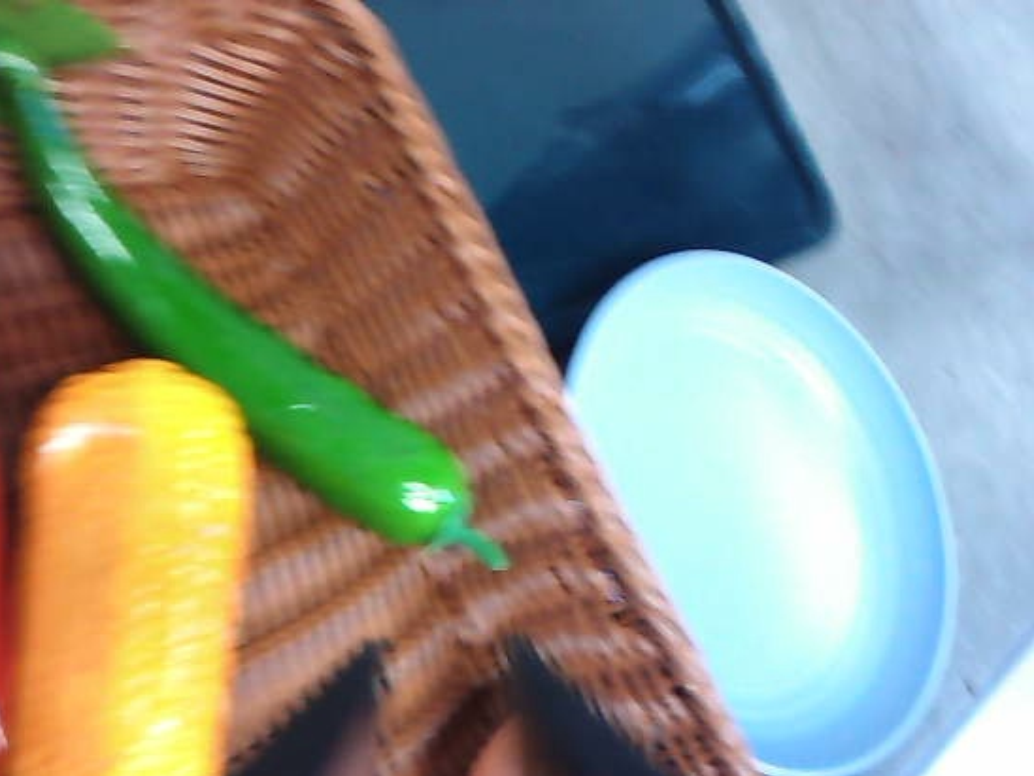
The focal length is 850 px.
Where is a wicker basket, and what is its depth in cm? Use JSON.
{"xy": [266, 131], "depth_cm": 26.1}
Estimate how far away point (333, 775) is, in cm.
9.0
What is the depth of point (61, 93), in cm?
22.2
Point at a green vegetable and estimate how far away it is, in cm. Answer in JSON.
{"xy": [376, 463], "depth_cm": 22.9}
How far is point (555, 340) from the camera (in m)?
0.326
